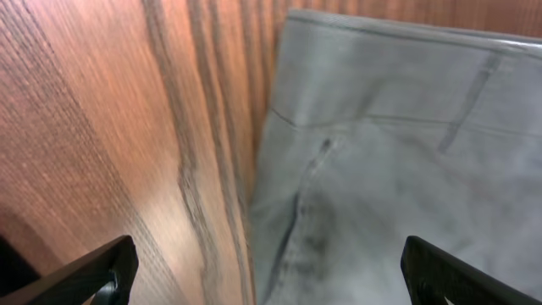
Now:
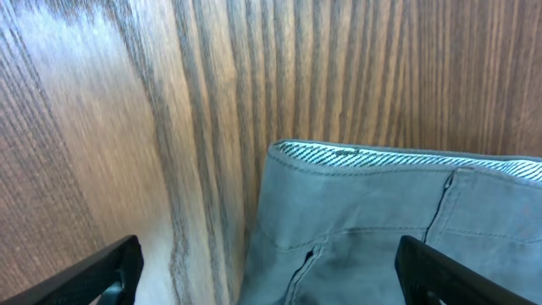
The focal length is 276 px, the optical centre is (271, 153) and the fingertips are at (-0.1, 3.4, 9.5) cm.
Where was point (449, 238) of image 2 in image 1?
[477, 137]
